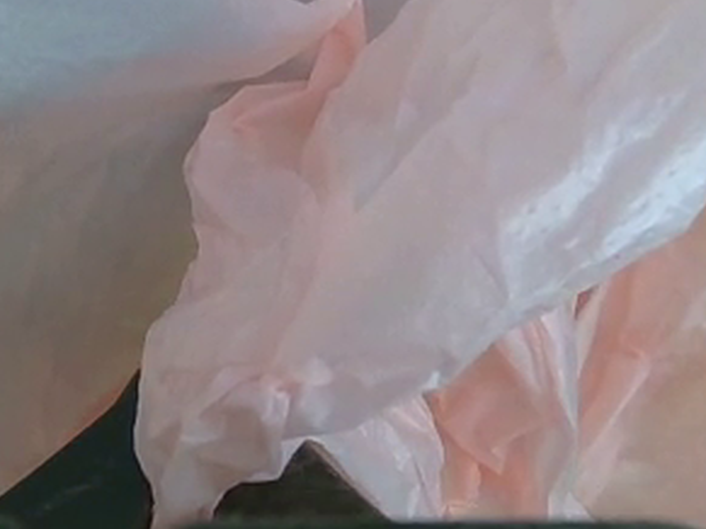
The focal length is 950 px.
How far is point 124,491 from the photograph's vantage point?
3.24 inches

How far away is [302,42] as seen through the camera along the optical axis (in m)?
0.17

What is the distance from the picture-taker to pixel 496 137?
0.13m

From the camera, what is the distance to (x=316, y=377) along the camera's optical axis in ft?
0.35

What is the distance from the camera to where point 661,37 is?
13.7cm

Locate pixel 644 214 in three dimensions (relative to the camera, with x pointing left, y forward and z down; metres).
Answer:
(-0.037, 0.129, -0.007)

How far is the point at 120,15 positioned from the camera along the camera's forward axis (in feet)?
0.52

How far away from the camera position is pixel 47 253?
0.18 m

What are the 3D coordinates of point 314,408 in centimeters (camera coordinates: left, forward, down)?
(0.5, 10.3, 1.5)

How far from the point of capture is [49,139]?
6.49 inches

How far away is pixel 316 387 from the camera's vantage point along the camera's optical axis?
0.10 metres

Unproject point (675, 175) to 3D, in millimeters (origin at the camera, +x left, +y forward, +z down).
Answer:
(-42, 131, -12)

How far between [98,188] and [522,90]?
0.09 metres
